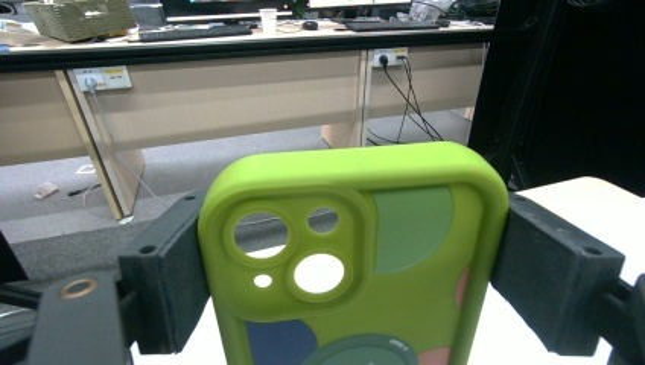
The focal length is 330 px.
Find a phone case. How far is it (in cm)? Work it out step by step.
Position in the image: (356, 291)
Edges: (203, 253), (495, 253)
Apparent span = 495 - 203 = 292 px
Real span ~ 7.6 cm
Distance = focal length * real span / apparent span = 330 * 7.6 / 292 = 8.6 cm
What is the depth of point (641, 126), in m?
0.994
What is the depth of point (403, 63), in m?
1.531
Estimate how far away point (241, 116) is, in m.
1.532
